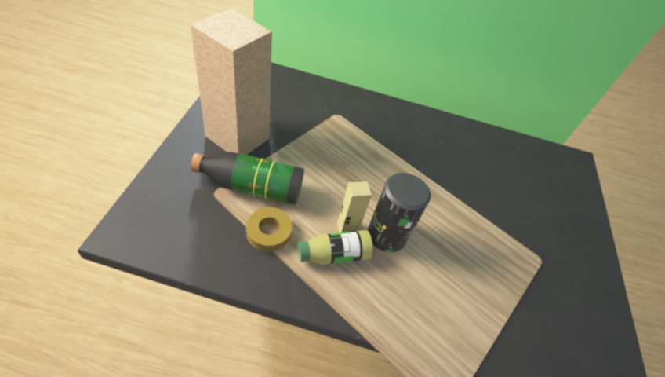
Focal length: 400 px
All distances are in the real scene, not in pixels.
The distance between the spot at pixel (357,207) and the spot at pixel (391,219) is 5.2 cm.
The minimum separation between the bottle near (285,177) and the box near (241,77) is 2.3 cm.
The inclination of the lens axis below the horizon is 50 deg.
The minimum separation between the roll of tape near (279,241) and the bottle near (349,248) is 1.9 cm.
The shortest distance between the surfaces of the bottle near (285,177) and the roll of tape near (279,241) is 1.4 cm.
